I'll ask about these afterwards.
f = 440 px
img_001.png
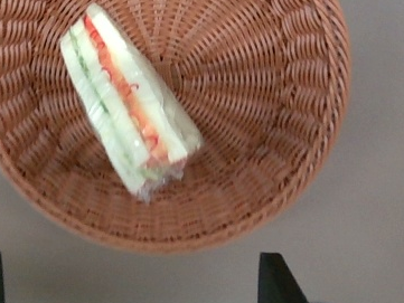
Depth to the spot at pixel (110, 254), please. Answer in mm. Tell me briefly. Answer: Somewhere near 445 millimeters.
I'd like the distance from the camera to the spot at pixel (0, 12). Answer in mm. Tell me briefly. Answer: Roughly 306 millimeters from the viewpoint.
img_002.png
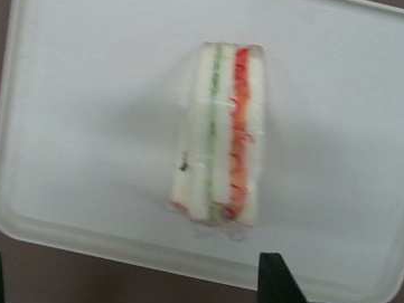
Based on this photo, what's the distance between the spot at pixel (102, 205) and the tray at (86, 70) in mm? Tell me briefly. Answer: Approximately 123 millimeters.
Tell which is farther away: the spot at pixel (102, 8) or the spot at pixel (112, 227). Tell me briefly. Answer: Looks like the spot at pixel (112, 227).
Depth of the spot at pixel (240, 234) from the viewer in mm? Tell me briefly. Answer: That's 402 millimeters.
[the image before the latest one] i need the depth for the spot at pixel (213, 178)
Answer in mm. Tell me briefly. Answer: 408 millimeters from the camera.
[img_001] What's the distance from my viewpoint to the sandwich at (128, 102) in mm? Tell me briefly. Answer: About 289 millimeters from the camera.
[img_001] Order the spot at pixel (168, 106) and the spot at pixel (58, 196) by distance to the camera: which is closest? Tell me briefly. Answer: The spot at pixel (168, 106) is closer.
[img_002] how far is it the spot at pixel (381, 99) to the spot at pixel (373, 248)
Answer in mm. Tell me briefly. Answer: About 137 millimeters, straight-line.
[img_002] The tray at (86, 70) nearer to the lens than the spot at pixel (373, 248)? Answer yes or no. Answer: yes
